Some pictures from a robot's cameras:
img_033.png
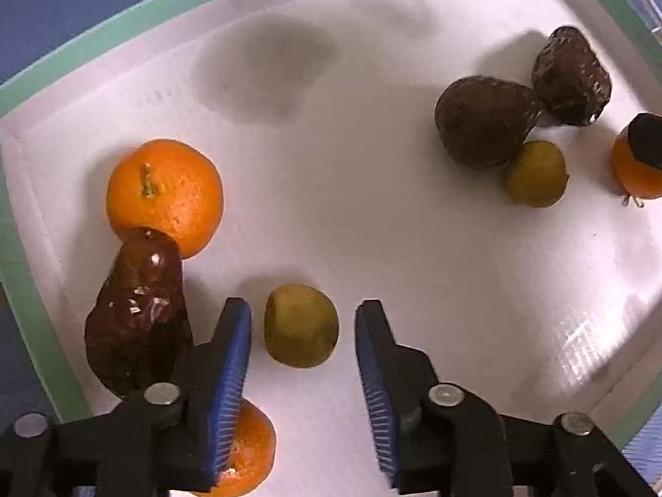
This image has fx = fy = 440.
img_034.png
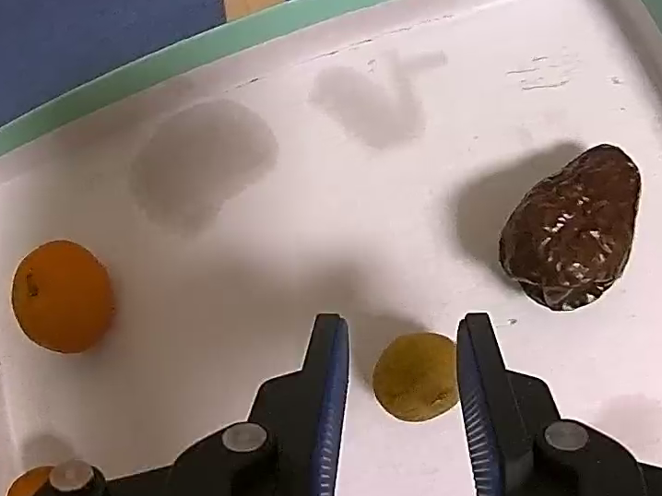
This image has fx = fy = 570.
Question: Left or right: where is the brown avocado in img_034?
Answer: right

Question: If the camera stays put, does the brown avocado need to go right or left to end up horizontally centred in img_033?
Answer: right

